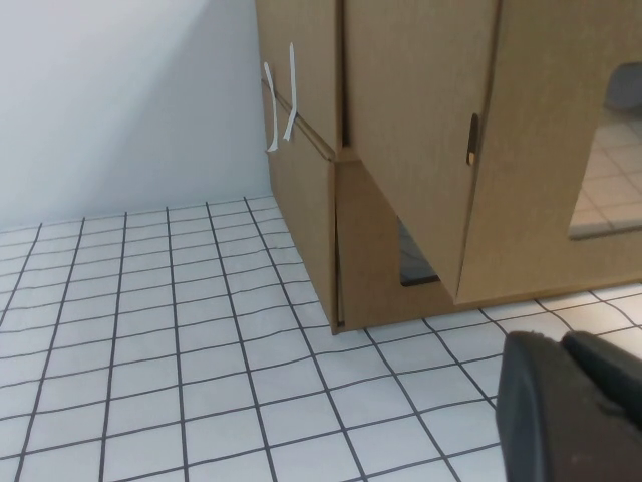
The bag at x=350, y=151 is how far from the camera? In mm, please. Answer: I don't see any bag in this image.
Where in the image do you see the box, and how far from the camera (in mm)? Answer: x=421, y=142, 257 millimetres
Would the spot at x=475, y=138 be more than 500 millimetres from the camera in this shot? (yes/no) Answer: no
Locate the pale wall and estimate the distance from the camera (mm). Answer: x=120, y=99, 617 millimetres
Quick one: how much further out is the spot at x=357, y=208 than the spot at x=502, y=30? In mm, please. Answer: ~211 millimetres
